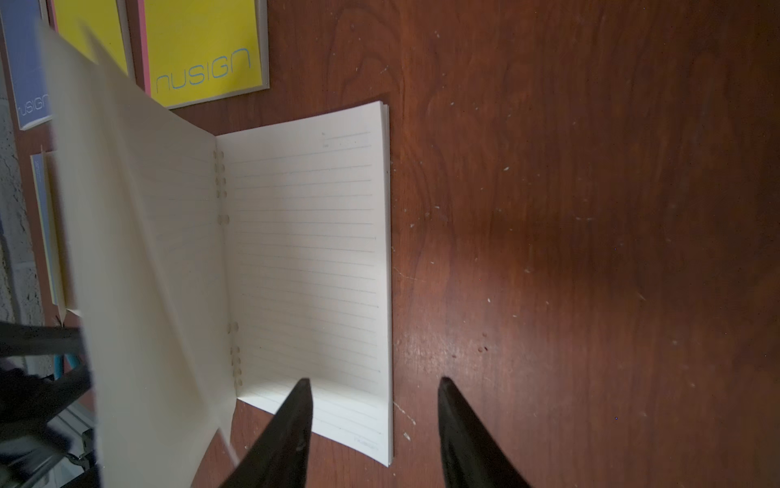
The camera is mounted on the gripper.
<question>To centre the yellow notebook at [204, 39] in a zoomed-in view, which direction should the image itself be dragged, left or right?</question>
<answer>right</answer>
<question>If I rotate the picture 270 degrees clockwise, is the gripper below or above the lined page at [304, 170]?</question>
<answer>above</answer>
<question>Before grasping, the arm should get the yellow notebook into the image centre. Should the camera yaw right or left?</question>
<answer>left</answer>
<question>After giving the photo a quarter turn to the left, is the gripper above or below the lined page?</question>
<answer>above</answer>
